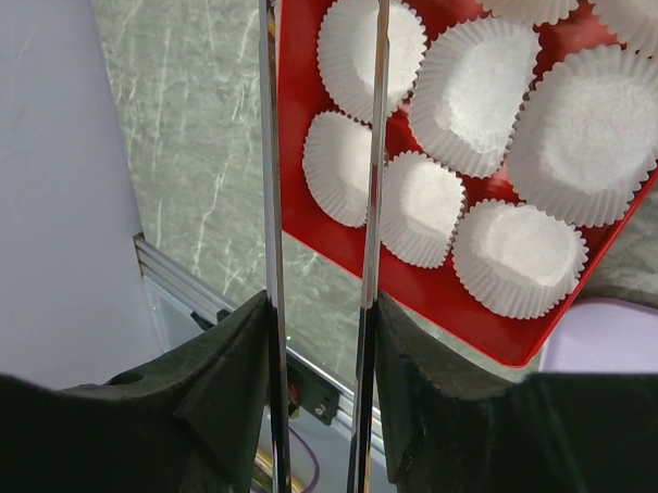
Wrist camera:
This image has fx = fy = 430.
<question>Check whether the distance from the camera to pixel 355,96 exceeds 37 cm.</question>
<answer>no</answer>
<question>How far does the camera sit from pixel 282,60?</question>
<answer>25.1 cm</answer>
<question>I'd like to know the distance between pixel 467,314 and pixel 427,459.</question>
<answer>22.4 cm</answer>
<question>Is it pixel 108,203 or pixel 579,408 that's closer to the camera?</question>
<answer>pixel 579,408</answer>
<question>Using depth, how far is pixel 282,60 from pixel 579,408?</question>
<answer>25.5 cm</answer>
